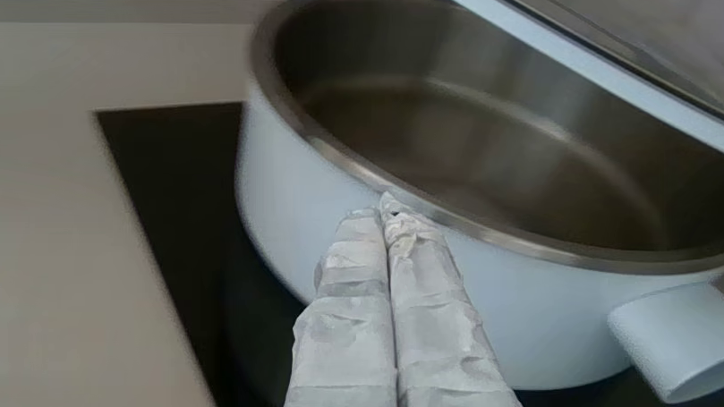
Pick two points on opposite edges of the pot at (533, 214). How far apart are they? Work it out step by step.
Physical size ≈ 25.8 cm
Edges: (248, 97), (714, 289)
Size in pixels = √((714 − 248)² + (289 − 97)²) = 504 px
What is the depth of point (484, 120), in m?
0.518
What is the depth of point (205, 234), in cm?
37.2
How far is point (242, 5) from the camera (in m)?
0.637
